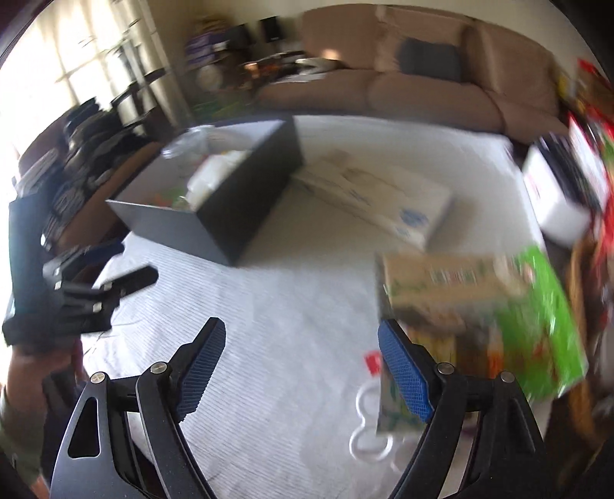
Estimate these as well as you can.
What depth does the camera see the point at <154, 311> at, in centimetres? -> That's 31.7 cm.
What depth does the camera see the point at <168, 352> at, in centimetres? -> That's 27.1 cm.
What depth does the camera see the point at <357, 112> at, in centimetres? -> That's 95.1 cm.
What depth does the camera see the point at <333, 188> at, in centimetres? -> That's 36.5 cm.
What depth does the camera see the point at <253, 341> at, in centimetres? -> That's 26.4 cm.
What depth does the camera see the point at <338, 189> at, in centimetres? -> That's 36.0 cm.
